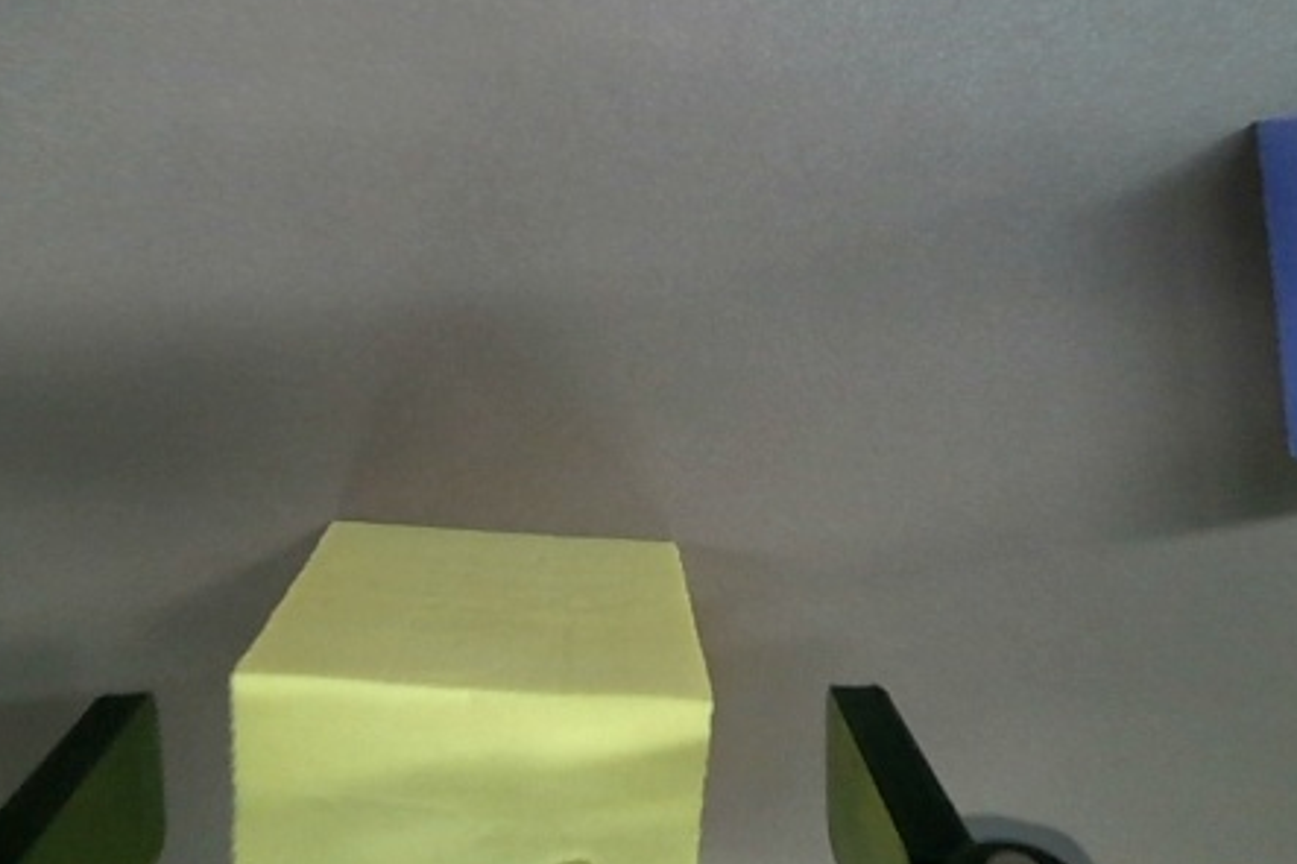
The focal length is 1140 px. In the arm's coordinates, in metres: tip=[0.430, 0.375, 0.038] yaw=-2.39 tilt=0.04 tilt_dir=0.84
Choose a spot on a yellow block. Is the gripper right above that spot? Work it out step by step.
Yellow block: pixel (475, 710)
Spot straight below the gripper: (494, 710)
Gap right in the picture ~ -0.001 m
Gap up in the picture ~ 0.009 m
Picture right, in the arm's axes = (cos(yaw), sin(yaw)) = (cos(-2.39), sin(-2.39)) = (-0.731, -0.683)
Picture up, in the arm's axes = (-sin(yaw), cos(yaw)) = (0.683, -0.731)
Move = gap right * picture right + gap up * picture up = -0.001 * (-0.731, -0.683) + 0.009 * (0.683, -0.731) = (0.007, -0.006) m
Target = tip + move = (0.430, 0.375) + (0.007, -0.006) = (0.437, 0.369) m
Length of the move = sqrt(0.007**2 + (-0.006)**2) = 0.009 m
Lined up (within 0.02 m)? 0.009 < 0.02, so yes
